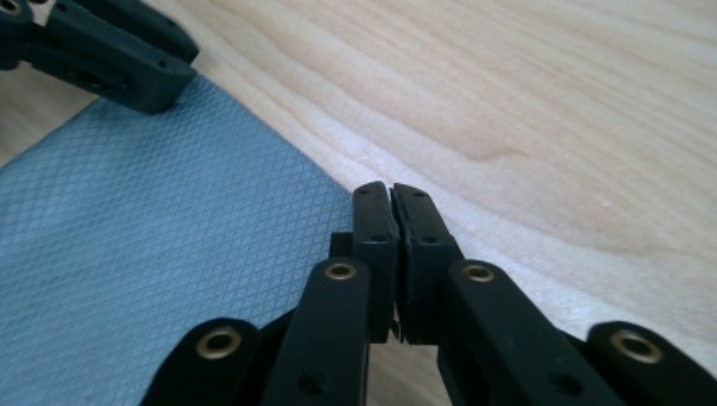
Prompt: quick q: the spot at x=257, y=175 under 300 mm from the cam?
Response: Yes

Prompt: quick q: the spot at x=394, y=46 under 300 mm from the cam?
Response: Yes

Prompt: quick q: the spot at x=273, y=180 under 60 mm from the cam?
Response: No

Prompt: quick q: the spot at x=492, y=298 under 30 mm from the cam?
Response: No

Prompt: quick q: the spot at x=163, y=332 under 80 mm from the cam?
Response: No

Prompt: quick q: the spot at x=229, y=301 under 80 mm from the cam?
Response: No

